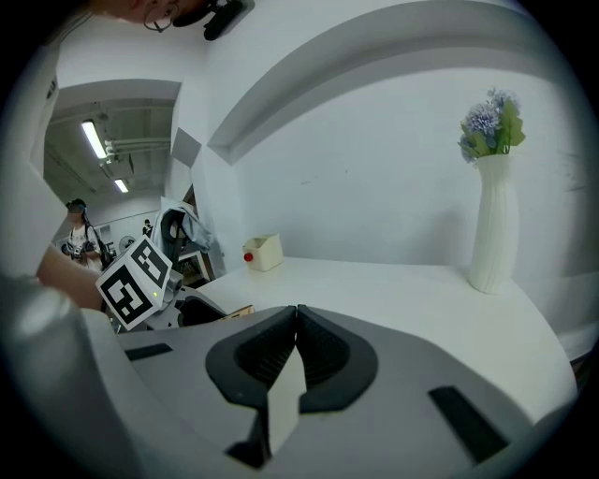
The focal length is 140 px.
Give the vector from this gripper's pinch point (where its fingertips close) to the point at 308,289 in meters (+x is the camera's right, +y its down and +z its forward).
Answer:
(0.025, 0.074, 0.224)

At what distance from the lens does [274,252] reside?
1.608ft

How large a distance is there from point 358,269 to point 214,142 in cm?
105.2

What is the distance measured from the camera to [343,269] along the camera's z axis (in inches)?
15.32

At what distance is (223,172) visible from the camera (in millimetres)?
822

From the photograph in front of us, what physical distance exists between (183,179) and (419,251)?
87.99 inches

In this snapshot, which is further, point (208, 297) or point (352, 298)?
point (208, 297)

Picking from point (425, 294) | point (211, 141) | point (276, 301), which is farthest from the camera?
point (211, 141)

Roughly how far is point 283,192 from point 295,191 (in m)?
0.074

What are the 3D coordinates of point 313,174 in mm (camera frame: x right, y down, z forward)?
(48, -248, 531)

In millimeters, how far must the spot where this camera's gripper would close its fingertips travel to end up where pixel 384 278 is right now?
287

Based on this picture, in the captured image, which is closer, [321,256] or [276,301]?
[276,301]

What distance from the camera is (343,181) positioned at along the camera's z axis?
469mm

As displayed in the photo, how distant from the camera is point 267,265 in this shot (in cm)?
46.8

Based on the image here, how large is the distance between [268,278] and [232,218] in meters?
0.634

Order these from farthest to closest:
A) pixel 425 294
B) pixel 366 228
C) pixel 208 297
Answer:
pixel 366 228, pixel 208 297, pixel 425 294

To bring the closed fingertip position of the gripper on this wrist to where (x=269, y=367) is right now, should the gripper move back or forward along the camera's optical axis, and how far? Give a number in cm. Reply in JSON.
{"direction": "back", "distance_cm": 4.2}

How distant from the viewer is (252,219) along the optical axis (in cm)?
85.3

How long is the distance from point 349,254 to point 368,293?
26.7cm

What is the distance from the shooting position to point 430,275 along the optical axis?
0.252 metres

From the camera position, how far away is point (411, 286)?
0.799 ft

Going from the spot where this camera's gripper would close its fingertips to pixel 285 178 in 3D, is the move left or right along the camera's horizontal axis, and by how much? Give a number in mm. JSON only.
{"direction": "left", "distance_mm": 61}

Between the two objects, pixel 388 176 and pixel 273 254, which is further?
pixel 273 254

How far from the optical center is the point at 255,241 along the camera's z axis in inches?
20.73

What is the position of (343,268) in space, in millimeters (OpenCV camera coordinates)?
(126, 91, 399)

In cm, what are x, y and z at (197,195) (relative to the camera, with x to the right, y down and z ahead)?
(-77.9, -31.1, 91.1)

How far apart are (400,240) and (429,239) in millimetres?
92
